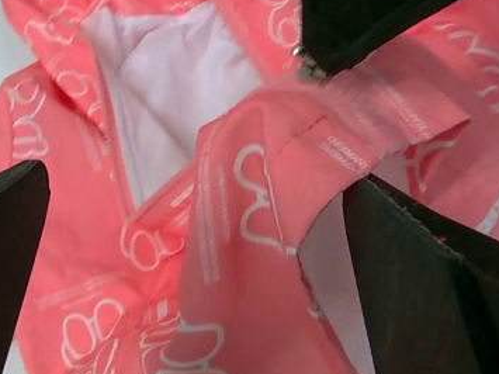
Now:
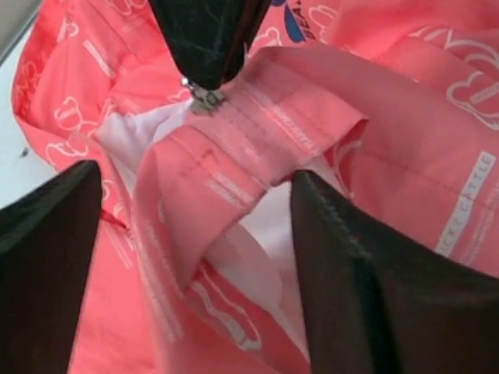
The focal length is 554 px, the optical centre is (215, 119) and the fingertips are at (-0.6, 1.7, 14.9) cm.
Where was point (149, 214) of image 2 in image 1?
[226, 162]
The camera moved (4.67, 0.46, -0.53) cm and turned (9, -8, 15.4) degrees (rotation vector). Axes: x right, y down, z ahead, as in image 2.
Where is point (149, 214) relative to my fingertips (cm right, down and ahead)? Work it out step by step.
In image 1: (226, 162)
Lens distortion: small
With the camera's turn undone = (226, 162) rotated by (-9, 8, -15.4) degrees = (328, 236)
Shift in x = 328 - 149 = 179 px
Pixels from centre = 328 - 215 = 113 px
Depth = (focal length · move right - pixels from centre · move ahead) / shift = (554 · 4.67 - 113 · (-0.53)) / 179 = (2587.18 - (-59.89)) / 179 = 2647.07 / 179 = 14.8 cm
Right of the camera = (x - centre x) · depth / focal length = (149 - 215) · 14.8 / 554 = -1.8 cm
Down from the camera = (y - centre y) · depth / focal length = (214 - 119) · 14.8 / 554 = 2.5 cm
Offset = (right, down, depth) - fingertips = (-1.8, 2.5, 14.8) - (-0.6, 1.7, 14.9) = (-1.2, 0.8, -0.1) cm
Would the fingertips close on that exact spot? yes
